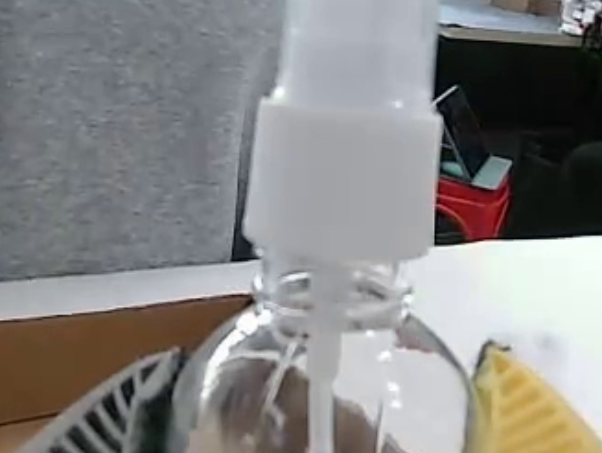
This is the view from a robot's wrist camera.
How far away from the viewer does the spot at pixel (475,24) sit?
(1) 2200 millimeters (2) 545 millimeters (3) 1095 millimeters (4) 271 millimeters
1
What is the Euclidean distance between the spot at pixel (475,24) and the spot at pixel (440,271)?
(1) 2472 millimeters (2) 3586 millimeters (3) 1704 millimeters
3
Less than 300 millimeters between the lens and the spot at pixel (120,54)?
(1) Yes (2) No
2
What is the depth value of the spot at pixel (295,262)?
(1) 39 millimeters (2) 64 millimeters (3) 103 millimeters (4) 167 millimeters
3
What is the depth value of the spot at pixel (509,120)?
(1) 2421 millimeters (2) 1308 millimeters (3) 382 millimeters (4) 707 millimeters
1
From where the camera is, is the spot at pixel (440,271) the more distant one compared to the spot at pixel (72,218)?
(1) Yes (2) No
1
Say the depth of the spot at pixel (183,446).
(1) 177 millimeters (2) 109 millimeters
2
